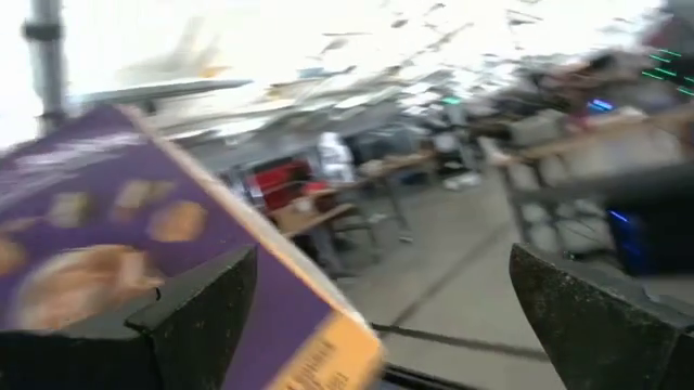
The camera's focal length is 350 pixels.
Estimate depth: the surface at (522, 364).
163.5 centimetres
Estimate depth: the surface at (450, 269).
280.9 centimetres
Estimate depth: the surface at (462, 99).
494.2 centimetres
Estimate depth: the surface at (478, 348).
185.3 centimetres
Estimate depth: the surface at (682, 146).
192.3 centimetres
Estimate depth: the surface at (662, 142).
200.2 centimetres
